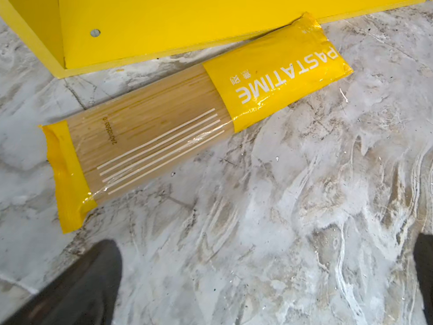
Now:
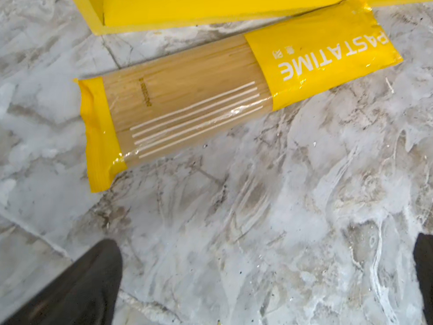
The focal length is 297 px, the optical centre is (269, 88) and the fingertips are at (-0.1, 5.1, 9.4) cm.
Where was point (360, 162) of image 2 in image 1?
[320, 171]
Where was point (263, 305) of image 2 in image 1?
[238, 317]
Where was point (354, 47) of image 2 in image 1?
[306, 65]
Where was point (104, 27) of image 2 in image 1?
[66, 71]
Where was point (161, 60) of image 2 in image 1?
[124, 97]
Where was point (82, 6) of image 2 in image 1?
[40, 53]
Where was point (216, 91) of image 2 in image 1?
[178, 122]
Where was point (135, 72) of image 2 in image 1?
[99, 112]
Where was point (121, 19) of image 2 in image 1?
[82, 61]
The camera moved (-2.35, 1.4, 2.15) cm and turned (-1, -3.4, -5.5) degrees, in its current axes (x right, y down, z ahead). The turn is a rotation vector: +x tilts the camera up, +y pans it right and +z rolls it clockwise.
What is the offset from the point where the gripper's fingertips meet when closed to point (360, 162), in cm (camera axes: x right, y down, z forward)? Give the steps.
In image 1: (320, 171)
Lens distortion: small
Corrected for the turn = (320, 171) rotated by (1, 3.4, 5.5) degrees = (330, 172)
Shift in x = 330 - 360 = -30 px
Pixels from centre = 330 - 269 = 61 px
Depth = (focal length × move right - pixels from centre × move ahead) / shift = (297 × (-2.35) - 61 × 2.15) / (-30) = (-697.95 - 131.15) / (-30) = -829.1 / (-30) = 27.6 cm
Right of the camera ≈ 8.5 cm
Down from the camera ≈ 6.4 cm
From the fingertips = (right, down, depth) - fingertips = (8.5, 6.4, 27.6) - (-0.1, 5.1, 9.4) = (8.6, 1.3, 18.2) cm
Between the fingers? no
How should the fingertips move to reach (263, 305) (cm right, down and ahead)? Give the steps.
In image 1: (238, 317)
Lens distortion: small
Corrected for the turn = (238, 317) rotated by (1, 3.4, 5.5) degrees = (235, 304)
Shift in x = 235 - 263 = -28 px
Pixels from centre = 235 - 269 = -34 px
Depth = (focal length × move right - pixels from centre × move ahead) / shift = (297 × (-2.35) - (-34) × 2.15) / (-28) = (-697.95 - (-73.1)) / (-28) = -624.85 / (-28) = 22.3 cm
Right of the camera ≈ -0.4 cm
Down from the camera ≈ 15.2 cm
From the fingertips = (right, down, depth) - fingertips = (-0.4, 15.2, 22.3) - (-0.1, 5.1, 9.4) = (-0.3, 10.1, 12.9) cm
Between the fingers? no
